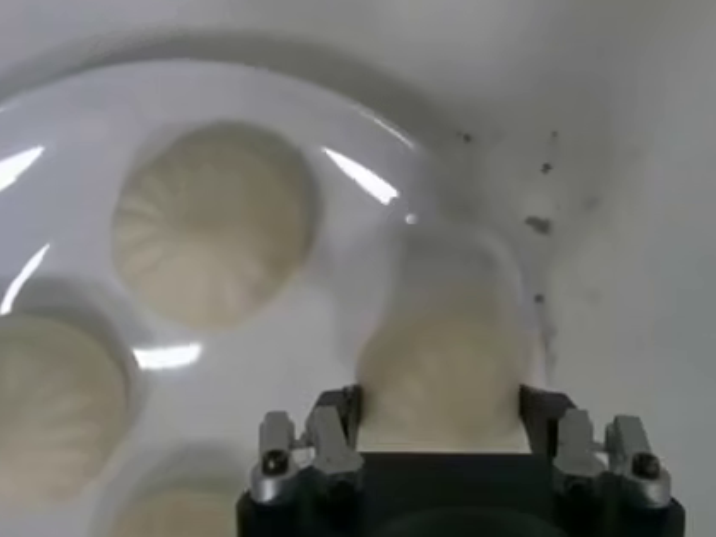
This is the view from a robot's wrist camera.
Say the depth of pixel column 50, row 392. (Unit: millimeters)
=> 246 millimeters
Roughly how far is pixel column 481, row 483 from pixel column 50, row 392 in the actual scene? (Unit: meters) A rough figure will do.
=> 0.19 meters
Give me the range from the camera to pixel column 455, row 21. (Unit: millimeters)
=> 274 millimeters
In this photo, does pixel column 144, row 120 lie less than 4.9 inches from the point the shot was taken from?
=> No
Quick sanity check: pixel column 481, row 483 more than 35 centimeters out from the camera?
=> No
